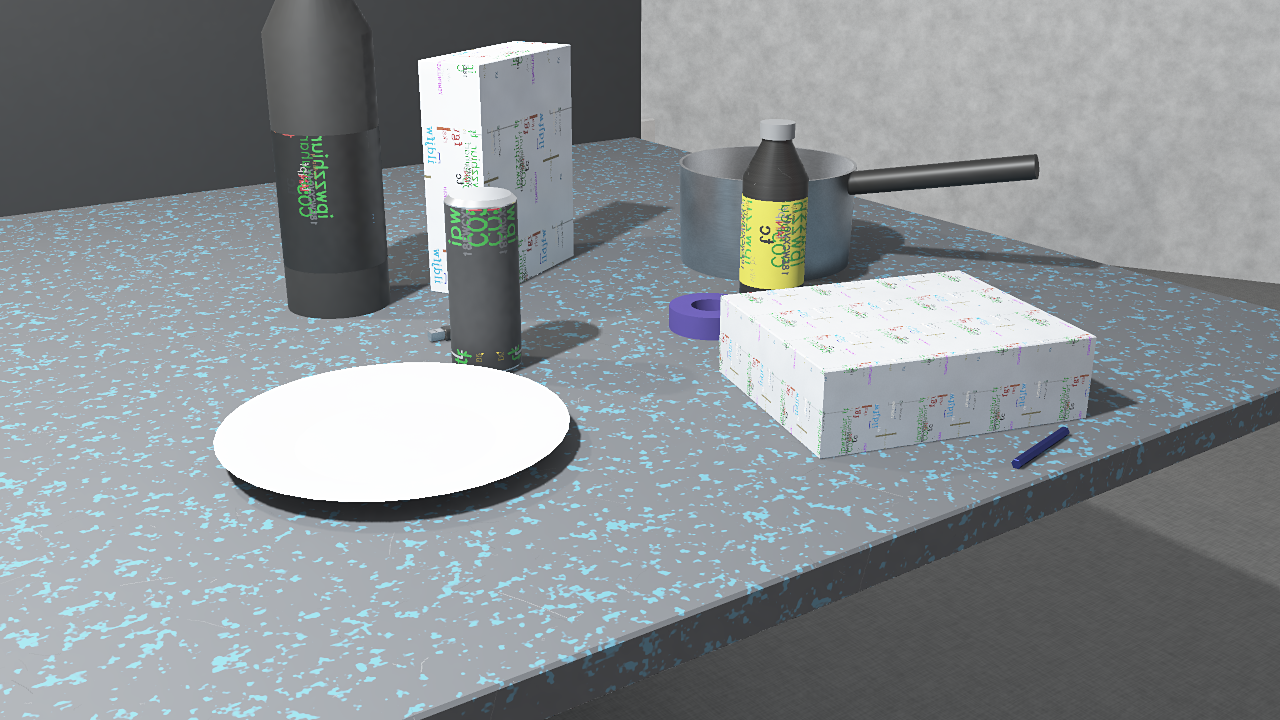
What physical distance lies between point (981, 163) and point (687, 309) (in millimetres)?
306

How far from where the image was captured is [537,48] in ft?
3.814

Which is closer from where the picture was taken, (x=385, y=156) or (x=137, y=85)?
(x=137, y=85)

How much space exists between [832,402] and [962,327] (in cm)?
13.2

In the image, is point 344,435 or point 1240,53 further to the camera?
point 1240,53

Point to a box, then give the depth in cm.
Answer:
(501, 144), 111.0 cm

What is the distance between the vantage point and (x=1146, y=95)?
3.738 metres

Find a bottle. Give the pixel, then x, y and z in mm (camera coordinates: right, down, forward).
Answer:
(774, 212), at (115, -126, 1089)

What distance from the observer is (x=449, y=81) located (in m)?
1.076

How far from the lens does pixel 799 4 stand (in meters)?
4.067

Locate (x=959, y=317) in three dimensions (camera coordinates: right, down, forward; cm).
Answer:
(22.5, -3.0, 89.8)

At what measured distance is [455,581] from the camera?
67.4cm

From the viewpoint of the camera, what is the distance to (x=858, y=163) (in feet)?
13.627

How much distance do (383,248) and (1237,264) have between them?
3.349 meters

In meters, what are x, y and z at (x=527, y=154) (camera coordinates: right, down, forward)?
(-0.102, -0.185, 1.153)

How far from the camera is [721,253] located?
1187 mm

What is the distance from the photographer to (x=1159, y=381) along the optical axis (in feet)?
3.115

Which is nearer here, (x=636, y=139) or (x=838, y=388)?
(x=838, y=388)

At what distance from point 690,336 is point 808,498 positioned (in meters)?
0.294
